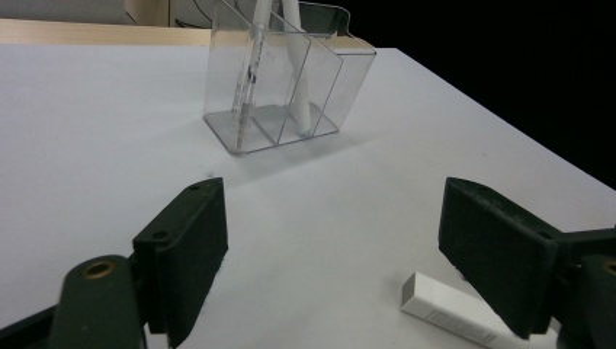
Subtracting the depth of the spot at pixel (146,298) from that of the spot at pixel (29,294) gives 3.0 inches.
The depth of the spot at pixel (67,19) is 63.2 inches.
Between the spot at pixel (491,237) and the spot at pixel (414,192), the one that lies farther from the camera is the spot at pixel (414,192).
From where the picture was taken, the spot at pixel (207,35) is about 17.7 inches away.
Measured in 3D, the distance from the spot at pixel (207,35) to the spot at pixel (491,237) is 18.5 inches.
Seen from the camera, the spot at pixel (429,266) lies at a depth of 9.0 inches.
